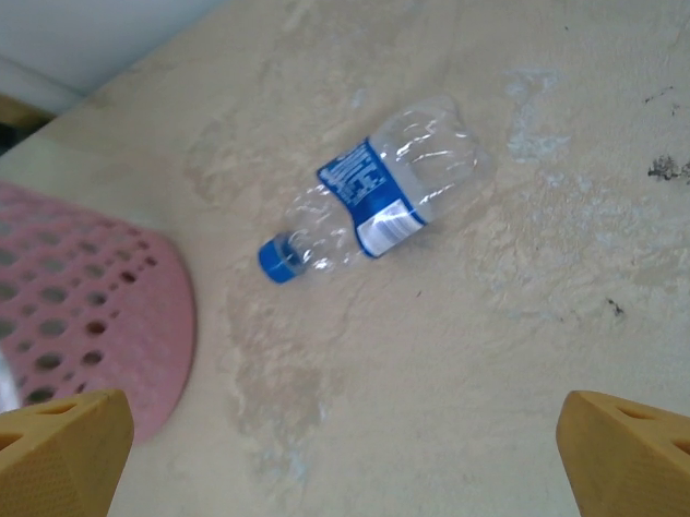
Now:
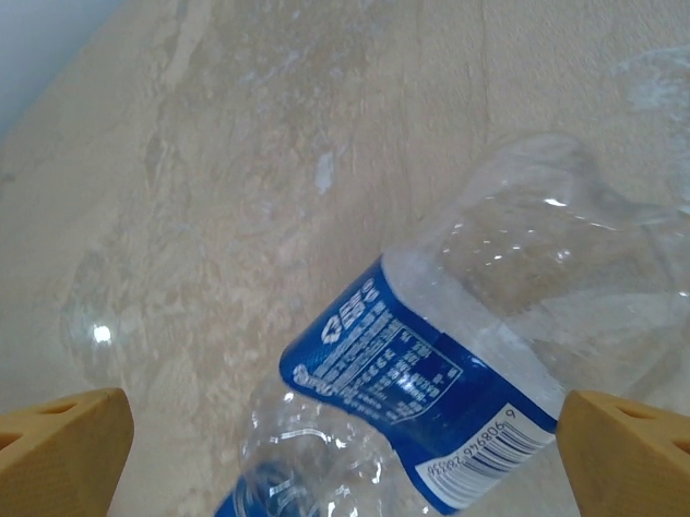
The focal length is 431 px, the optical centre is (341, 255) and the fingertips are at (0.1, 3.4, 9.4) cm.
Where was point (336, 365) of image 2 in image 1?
[339, 169]
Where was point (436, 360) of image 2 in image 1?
[377, 172]
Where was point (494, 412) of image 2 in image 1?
[393, 200]
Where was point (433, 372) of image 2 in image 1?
[374, 177]
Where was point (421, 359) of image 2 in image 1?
[371, 170]
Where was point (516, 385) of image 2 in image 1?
[404, 191]
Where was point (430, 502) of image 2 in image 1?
[362, 248]
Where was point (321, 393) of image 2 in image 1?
[329, 183]
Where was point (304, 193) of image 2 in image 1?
[343, 107]
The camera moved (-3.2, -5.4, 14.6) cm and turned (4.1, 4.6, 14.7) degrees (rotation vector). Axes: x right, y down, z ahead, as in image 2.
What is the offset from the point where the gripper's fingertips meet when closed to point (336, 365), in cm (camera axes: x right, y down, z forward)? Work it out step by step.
Same point in image 1: (339, 169)
Lens distortion: small
Corrected for the turn = (339, 169) rotated by (-4.1, -4.6, -14.7) degrees = (287, 208)
Disparity in y = 208 − 365 = -157 px
Pixels from centre = 208 − 255 = -47 px
Depth = (focal length × move down − pixels from centre × move ahead) / disparity = (431 × (-5.4) − (-47) × 14.6) / (-157) = (-2327.4 − (-686.2)) / (-157) = -1641.2 / (-157) = 10.5 cm
Right of the camera = (x − centre x) × depth / focal length = (336 − 341) × 10.5 / 431 = -0.1 cm
Down from the camera = (y − centre y) × depth / focal length = (365 − 255) × 10.5 / 431 = 2.7 cm
From the fingertips = (right, down, depth) − fingertips = (-0.1, 2.7, 10.5) − (0.1, 3.4, 9.4) = (-0.2, -0.7, 1.1) cm
Between the fingers? maybe
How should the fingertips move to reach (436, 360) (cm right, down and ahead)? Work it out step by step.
Same point in image 1: (377, 172)
Lens distortion: small
Corrected for the turn = (377, 172) rotated by (-4.1, -4.6, -14.7) degrees = (324, 201)
Disparity in y = 201 − 360 = -159 px
Pixels from centre = 201 − 255 = -54 px
Depth = (focal length × move down − pixels from centre × move ahead) / disparity = (431 × (-5.4) − (-54) × 14.6) / (-159) = (-2327.4 − (-788.4)) / (-159) = -1539 / (-159) = 9.7 cm
Right of the camera = (x − centre x) × depth / focal length = (436 − 341) × 9.7 / 431 = 2.1 cm
Down from the camera = (y − centre y) × depth / focal length = (360 − 255) × 9.7 / 431 = 2.4 cm
From the fingertips = (right, down, depth) − fingertips = (2.1, 2.4, 9.7) − (0.1, 3.4, 9.4) = (2.0, -1.0, 0.3) cm
Between the fingers? maybe
